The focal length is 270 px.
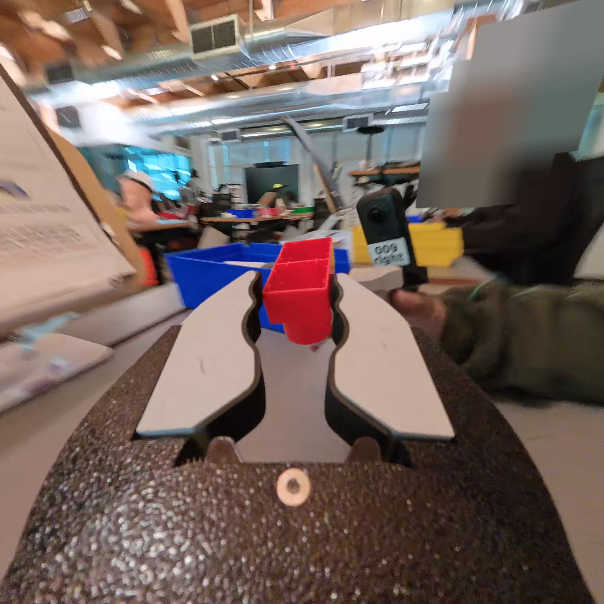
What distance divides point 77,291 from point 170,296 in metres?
0.32

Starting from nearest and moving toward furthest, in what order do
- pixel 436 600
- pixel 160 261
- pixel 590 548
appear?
pixel 436 600
pixel 590 548
pixel 160 261

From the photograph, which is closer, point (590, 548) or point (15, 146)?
point (590, 548)

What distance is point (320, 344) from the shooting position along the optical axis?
384 millimetres

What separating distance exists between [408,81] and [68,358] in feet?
19.86

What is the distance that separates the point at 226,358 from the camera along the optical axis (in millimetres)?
79

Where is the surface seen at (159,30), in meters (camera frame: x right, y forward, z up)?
(-2.114, 3.980, 4.023)

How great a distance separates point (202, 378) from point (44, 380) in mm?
357

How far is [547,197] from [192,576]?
1.12 m

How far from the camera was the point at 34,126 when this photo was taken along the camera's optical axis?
32.7 centimetres

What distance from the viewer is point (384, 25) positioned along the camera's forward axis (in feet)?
9.12

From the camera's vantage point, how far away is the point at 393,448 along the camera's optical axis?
0.209 feet

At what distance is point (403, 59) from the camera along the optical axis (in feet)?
14.45

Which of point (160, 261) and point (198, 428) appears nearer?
point (198, 428)

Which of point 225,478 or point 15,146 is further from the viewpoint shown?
point 15,146

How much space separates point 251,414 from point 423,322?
0.25 meters

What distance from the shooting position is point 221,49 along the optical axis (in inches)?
123.73

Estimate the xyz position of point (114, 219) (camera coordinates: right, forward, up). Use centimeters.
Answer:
(-26.3, 37.7, 11.5)

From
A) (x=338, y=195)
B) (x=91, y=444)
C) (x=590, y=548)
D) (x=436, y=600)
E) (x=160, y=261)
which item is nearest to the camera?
(x=436, y=600)

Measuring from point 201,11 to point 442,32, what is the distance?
319.1cm

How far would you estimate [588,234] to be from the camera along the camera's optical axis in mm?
863

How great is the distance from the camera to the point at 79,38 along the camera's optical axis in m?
3.97

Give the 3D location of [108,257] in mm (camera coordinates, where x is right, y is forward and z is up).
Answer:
(-246, 343, 56)
